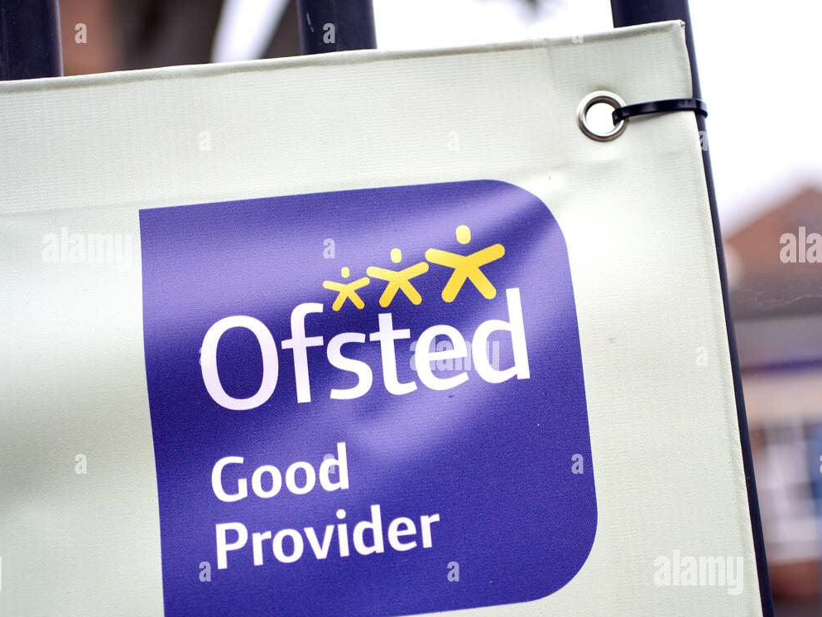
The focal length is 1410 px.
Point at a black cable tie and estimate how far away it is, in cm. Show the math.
Location: (658, 108)
Opposite edges: (612, 113), (704, 103)
Size in pixels = sqrt((704 - 612)^2 + (113 - 103)^2) = 93 px
Real size ≈ 4.3 cm
Depth = focal length * real size / size in pixels = 1410 * 4.3 / 93 = 65.2 cm
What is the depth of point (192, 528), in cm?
63.2
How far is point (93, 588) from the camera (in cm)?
62.8
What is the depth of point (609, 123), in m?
0.65
